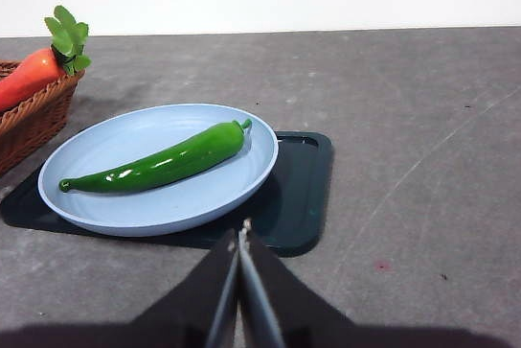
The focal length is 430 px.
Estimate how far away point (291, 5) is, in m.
0.701
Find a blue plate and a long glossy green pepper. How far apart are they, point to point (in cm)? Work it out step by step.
Blue plate: pixel (108, 202), depth ≈ 34.9 cm
Long glossy green pepper: pixel (160, 162), depth ≈ 35.2 cm
Difference in the image plane ≈ 5.2 cm
Depth difference = 35.2 − 34.9 = 0.3 cm
Distance = √(difference in the image plane² + depth difference²) = √(5.2² + 0.3²) = 5.2 cm
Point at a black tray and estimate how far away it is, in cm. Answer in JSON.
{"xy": [304, 189], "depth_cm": 35.0}
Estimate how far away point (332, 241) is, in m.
0.302
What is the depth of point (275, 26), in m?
0.725
